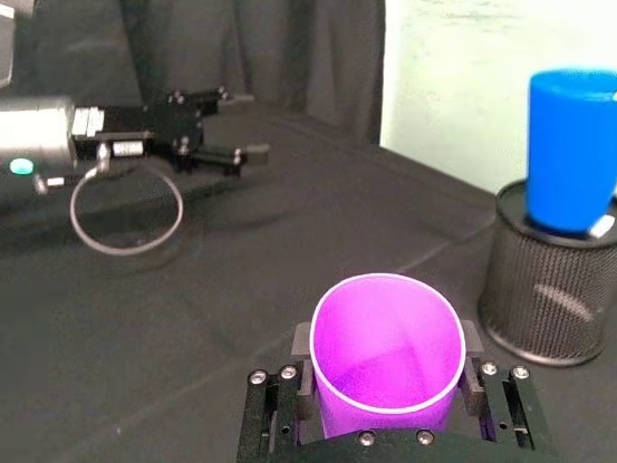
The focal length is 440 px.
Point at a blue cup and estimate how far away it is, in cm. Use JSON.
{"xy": [587, 112], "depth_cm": 21.3}
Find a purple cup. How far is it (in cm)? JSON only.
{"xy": [388, 348], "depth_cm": 17.2}
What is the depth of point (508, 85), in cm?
78.0
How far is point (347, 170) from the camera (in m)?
0.57
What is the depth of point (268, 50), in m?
0.86
